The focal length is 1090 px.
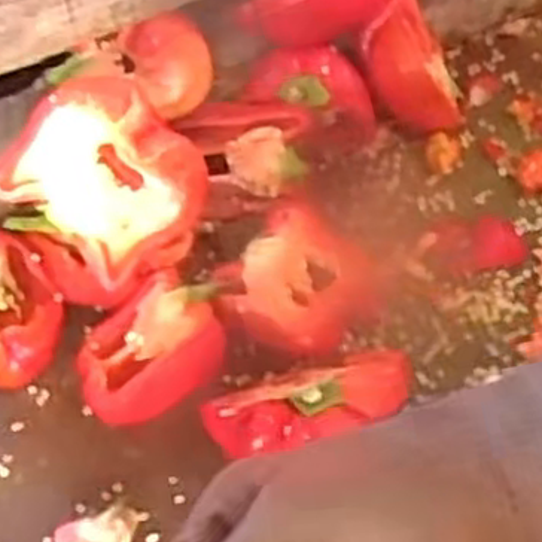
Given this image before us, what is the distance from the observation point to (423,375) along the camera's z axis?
1.826ft

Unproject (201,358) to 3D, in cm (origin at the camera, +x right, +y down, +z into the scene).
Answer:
(-3.4, 4.3, 53.7)

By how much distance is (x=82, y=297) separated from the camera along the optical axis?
0.58 m

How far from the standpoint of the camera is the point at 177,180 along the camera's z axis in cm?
57.2

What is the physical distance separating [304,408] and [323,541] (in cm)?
21.8

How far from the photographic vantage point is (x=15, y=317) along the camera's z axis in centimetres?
57.1

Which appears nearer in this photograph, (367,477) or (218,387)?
(367,477)

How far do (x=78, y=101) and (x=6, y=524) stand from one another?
21.3cm

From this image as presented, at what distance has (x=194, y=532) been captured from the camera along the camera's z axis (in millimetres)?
327

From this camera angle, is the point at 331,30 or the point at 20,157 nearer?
the point at 20,157

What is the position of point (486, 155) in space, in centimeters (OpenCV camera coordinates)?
(12.7, -6.8, 64.3)

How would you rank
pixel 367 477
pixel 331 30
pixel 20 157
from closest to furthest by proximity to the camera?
pixel 367 477, pixel 20 157, pixel 331 30

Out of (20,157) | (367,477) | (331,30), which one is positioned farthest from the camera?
(331,30)

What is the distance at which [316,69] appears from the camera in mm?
619

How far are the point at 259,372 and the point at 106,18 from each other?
19.9 centimetres

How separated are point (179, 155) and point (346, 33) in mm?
133

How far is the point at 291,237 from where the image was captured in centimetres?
56.5

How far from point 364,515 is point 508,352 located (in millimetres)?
286

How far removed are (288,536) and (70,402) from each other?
298mm

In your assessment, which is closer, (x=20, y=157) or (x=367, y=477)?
(x=367, y=477)

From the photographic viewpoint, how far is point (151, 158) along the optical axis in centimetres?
56.9

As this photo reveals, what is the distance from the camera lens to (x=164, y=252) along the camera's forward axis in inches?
22.73

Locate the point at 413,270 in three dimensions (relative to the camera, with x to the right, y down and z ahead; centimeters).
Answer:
(7.8, 0.0, 59.8)
